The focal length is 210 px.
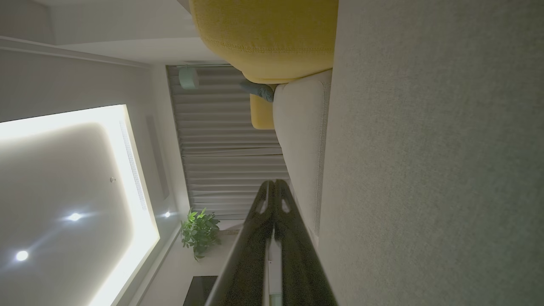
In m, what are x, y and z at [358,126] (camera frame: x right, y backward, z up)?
(0.104, -0.252, 0.053)

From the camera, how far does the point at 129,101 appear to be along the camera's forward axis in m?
2.950

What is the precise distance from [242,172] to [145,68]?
237.1cm

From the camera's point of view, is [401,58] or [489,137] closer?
[489,137]

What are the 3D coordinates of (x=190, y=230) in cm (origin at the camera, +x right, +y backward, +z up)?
(-140.6, -358.0, -103.2)

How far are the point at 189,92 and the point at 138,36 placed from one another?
2056mm

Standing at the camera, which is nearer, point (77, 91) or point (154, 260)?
point (77, 91)

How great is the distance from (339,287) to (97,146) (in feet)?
9.960

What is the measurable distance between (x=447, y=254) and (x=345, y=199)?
159 mm

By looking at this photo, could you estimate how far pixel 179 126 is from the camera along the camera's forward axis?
379.3 centimetres

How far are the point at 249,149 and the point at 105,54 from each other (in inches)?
95.32

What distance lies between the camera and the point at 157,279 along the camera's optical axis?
310.5 centimetres

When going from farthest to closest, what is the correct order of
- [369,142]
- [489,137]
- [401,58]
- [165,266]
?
[165,266] → [369,142] → [401,58] → [489,137]

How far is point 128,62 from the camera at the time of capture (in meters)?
2.750

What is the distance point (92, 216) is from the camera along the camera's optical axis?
232.4 cm

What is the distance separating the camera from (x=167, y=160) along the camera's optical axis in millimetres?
3954

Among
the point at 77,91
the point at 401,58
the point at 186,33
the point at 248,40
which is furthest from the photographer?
the point at 77,91

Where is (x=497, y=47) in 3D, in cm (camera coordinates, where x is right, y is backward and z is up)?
(11.9, -10.3, 6.4)

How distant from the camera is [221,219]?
447.9 cm

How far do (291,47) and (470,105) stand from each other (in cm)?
45.2

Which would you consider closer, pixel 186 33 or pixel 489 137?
pixel 489 137

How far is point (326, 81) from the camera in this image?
592mm

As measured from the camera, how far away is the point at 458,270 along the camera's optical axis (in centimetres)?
13.2
